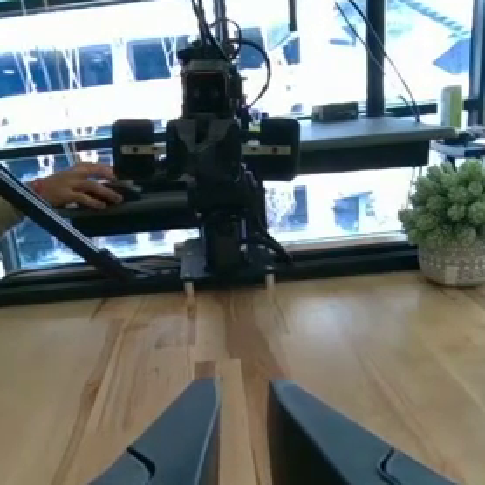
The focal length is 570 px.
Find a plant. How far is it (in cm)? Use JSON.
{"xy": [470, 199], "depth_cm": 62.2}
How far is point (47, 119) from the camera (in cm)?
341.7
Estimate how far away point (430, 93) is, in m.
3.139
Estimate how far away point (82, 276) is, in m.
0.810
